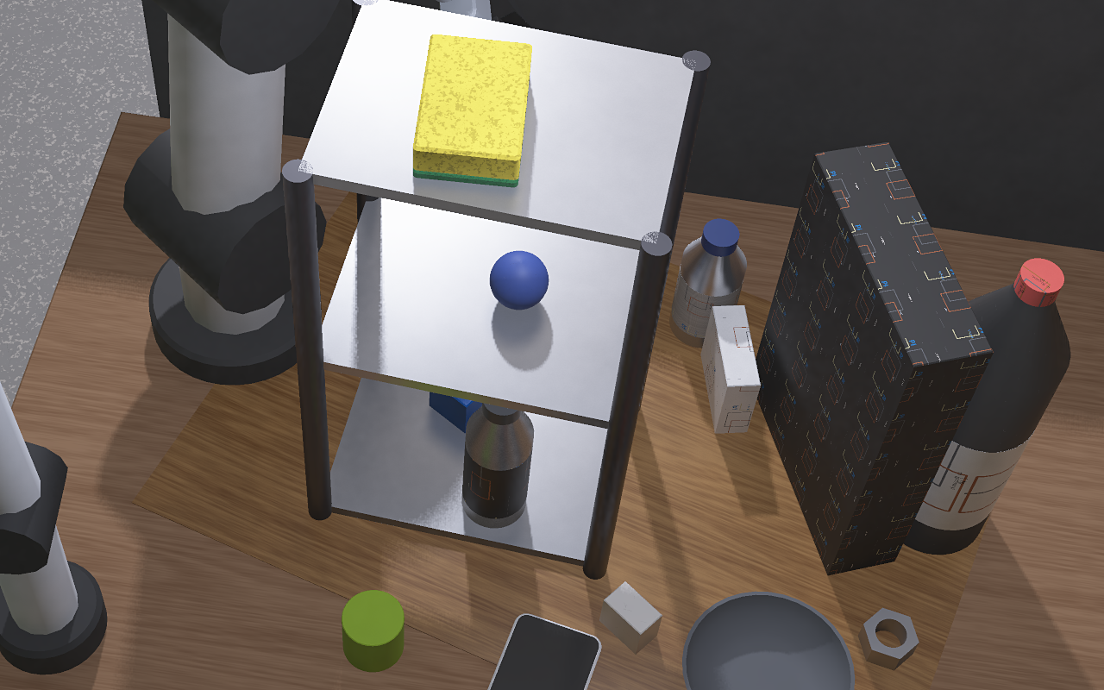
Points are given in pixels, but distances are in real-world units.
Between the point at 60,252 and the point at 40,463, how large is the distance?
1.301 meters

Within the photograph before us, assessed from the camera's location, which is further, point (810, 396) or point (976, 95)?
point (976, 95)

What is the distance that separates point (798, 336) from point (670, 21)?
40.0 centimetres

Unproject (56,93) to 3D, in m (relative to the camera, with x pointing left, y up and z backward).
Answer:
(0.731, 0.371, -2.597)

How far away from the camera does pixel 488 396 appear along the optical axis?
1233 millimetres

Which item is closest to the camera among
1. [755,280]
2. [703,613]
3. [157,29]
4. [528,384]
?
[528,384]

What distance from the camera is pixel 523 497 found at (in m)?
1.387

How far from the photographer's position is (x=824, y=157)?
4.193ft

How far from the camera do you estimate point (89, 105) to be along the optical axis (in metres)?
2.587

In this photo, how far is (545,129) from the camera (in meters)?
1.115

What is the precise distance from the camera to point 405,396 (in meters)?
1.468

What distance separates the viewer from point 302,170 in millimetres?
1080

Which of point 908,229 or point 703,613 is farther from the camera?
point 703,613

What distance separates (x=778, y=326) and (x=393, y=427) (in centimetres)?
32.5

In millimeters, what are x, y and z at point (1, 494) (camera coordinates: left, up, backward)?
(355, -97, -1136)

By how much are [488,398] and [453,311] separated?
0.255 ft

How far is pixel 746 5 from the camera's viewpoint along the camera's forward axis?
5.283ft
